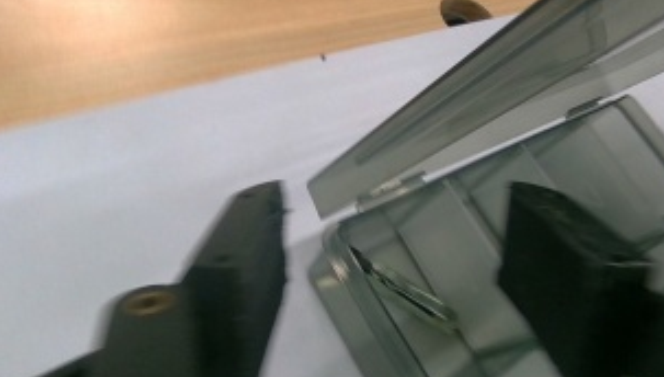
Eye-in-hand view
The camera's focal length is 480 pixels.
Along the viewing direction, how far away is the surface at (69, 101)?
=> I'd say 0.209 m.
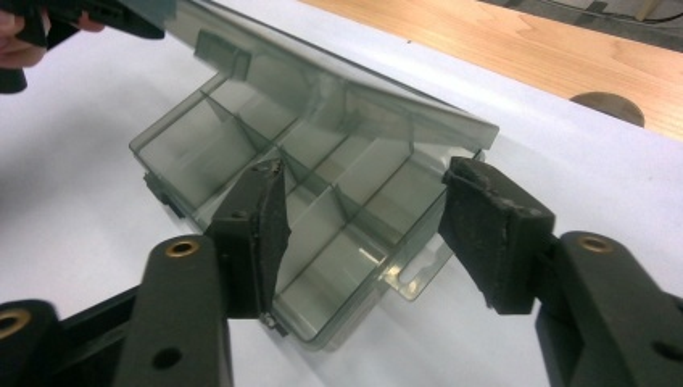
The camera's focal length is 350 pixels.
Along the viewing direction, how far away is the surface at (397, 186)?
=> I'd say 0.224 m.
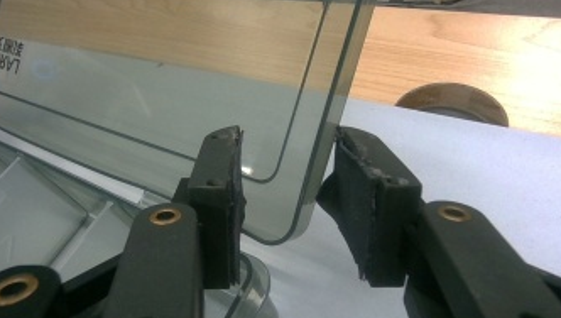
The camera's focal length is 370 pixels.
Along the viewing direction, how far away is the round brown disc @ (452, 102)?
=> I'd say 0.186 m.
